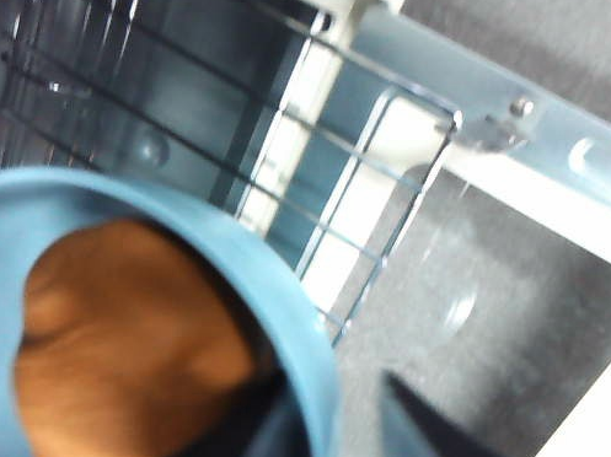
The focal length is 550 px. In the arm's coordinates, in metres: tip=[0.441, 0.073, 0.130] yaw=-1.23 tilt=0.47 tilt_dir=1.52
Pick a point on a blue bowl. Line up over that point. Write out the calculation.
Blue bowl: pixel (306, 353)
Going straight down, the gripper lands at: (338, 382)
Error right in the image ≈ 0.001 m
Error up in the image ≈ 0.014 m
Image right, in the arm's axes = (cos(yaw), sin(yaw)) = (cos(-1.23), sin(-1.23)) = (0.334, -0.942)
Image up, in the arm's axes = (-sin(yaw), cos(yaw)) = (0.942, 0.334)
Move = error right × image right + error up × image up = 0.001 × (0.334, -0.942) + 0.014 × (0.942, 0.334) = (0.014, 0.004) m
New position = tip + move = (0.441, 0.073) + (0.014, 0.004) = (0.455, 0.077) m
Distance to move = √(0.014² + 0.004²) = 0.015 m
Lined up already (within 0.02 m)? 0.015 < 0.02, so yes
